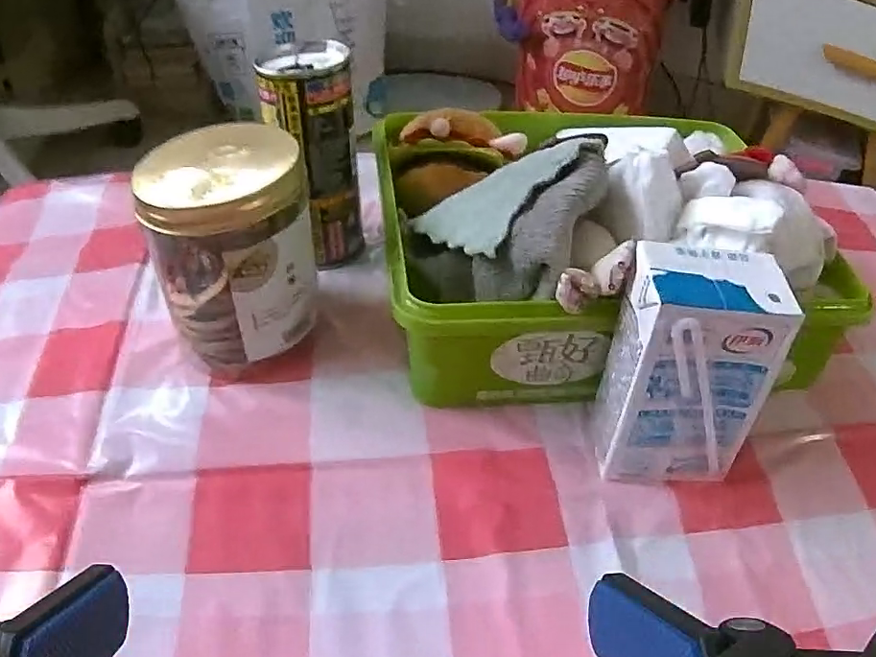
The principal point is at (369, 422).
<question>Give the 3D coordinates of the burger plush relative to the camera origin, in centimeters, with the axis convention x right, y up, z backward.</question>
<answer>(4.5, 15.8, -38.5)</answer>
<question>pos of the gold-lidded jar relative to cam, x right, y up, z backward, in centimeters</question>
<answer>(-6.1, 7.5, -31.3)</answer>
